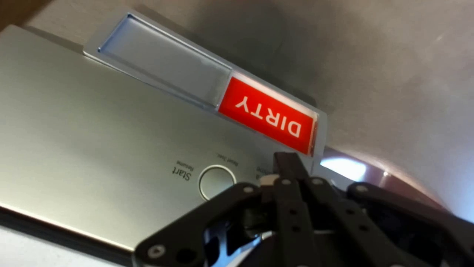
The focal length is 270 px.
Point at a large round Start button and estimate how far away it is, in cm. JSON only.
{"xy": [216, 179], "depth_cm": 16.3}
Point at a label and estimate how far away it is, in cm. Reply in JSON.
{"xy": [247, 106], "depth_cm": 20.1}
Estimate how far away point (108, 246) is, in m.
0.14
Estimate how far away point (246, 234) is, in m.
0.12
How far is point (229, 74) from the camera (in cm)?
20.4
